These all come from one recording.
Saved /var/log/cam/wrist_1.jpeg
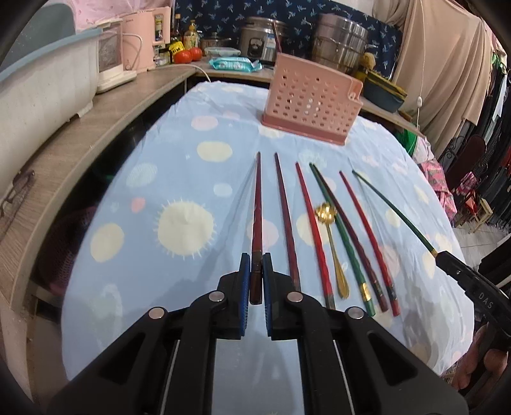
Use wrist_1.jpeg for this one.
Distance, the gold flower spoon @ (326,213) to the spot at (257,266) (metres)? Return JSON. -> {"value_m": 0.146}
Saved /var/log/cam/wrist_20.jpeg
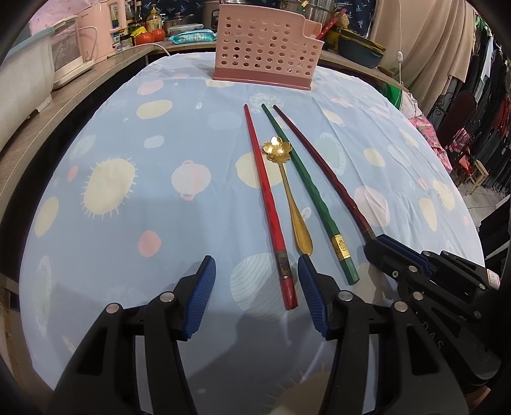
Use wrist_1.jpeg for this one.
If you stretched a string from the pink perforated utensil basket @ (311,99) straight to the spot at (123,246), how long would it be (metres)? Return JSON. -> {"value_m": 0.367}
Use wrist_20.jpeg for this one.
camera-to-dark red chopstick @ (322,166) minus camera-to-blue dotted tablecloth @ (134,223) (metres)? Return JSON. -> {"value_m": 0.057}
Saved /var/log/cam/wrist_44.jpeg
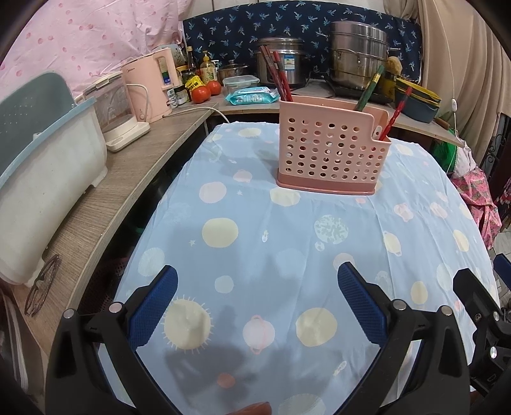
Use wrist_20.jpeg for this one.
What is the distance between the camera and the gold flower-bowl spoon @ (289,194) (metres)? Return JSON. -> {"value_m": 0.164}
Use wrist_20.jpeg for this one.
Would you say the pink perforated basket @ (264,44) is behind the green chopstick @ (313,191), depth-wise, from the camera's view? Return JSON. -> {"value": true}
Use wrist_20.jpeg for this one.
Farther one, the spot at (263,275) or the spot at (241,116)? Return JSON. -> {"value": "spot at (241,116)"}
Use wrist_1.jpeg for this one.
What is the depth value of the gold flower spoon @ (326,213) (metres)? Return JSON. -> {"value_m": 0.233}
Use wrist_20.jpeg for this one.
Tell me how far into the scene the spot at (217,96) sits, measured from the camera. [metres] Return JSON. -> {"value_m": 0.245}
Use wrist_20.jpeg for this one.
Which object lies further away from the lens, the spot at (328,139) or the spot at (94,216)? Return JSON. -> {"value": "spot at (328,139)"}
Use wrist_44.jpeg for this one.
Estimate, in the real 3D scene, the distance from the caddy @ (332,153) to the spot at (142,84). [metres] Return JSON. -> {"value_m": 0.593}
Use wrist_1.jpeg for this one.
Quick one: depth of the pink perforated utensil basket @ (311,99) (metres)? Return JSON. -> {"value_m": 0.312}
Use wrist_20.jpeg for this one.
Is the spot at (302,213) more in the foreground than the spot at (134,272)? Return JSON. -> {"value": false}
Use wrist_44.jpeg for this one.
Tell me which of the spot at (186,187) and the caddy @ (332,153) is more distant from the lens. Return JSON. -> {"value": "spot at (186,187)"}
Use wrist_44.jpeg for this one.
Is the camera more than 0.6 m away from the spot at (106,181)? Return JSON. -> {"value": false}
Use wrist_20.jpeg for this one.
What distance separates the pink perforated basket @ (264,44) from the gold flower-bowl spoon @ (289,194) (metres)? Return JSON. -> {"value_m": 0.266}
